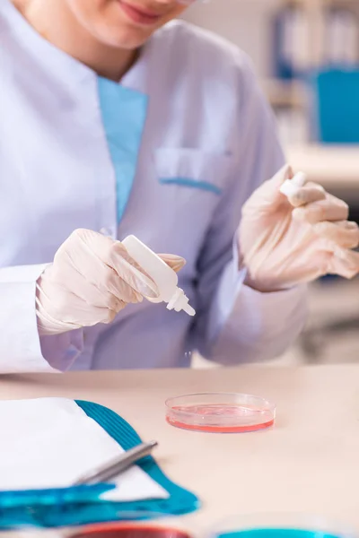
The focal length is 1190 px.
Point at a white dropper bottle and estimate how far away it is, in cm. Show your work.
Pixel: (159, 275)
Edge pixels: (128, 236), (189, 315)
Size in the image = sqrt((189 - 128)^2 + (315 - 236)^2) = 100 px
Physical size: about 8.9 cm
Depth = focal length * physical size / size in the image = 1190 * 8.9 / 100 = 105.9 cm
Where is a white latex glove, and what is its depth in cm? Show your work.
Pixel: (90, 283)
Edge pixels: (36, 307), (178, 256)
Size in the image = sqrt((178 - 36)^2 + (307 - 256)^2) = 151 px
Physical size: about 14.0 cm
Depth = focal length * physical size / size in the image = 1190 * 14.0 / 151 = 110.3 cm
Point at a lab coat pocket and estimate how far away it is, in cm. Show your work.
Pixel: (193, 170)
Edge pixels: (156, 163), (227, 176)
Size in the image = sqrt((227 - 156)^2 + (176 - 163)^2) = 72 px
Physical size: about 8.7 cm
Depth = focal length * physical size / size in the image = 1190 * 8.7 / 72 = 143.8 cm
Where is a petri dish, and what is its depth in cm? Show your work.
Pixel: (220, 412)
Edge pixels: (166, 411), (275, 414)
Size in the image = sqrt((275 - 166)^2 + (414 - 411)^2) = 109 px
Physical size: about 9.7 cm
Depth = focal length * physical size / size in the image = 1190 * 9.7 / 109 = 105.9 cm
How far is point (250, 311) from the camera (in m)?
1.39
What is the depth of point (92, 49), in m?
1.40
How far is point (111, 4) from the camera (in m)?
1.29
